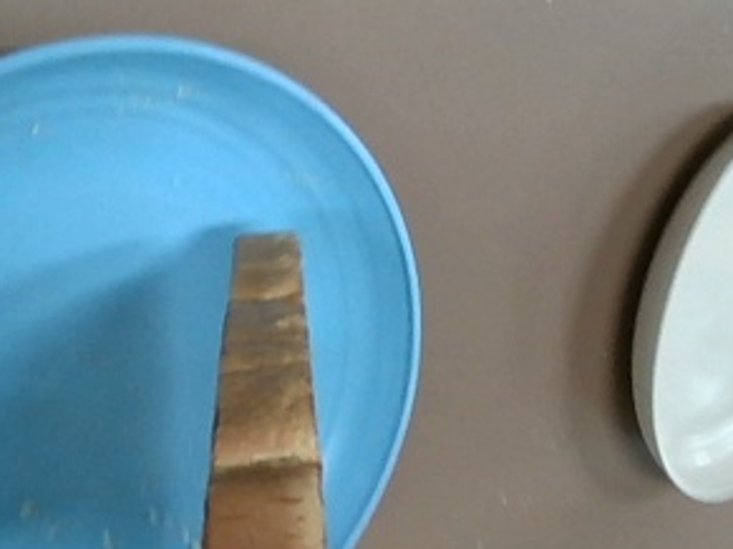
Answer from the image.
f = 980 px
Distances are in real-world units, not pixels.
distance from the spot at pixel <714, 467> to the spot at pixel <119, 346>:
13.2 in
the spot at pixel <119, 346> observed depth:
10.4 in
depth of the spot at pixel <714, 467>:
19.1 in
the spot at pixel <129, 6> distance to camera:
9.9 in
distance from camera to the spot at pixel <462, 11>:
12.7 in
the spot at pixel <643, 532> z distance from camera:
19.6 in
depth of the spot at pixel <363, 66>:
11.9 in
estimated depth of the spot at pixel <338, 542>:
12.4 in
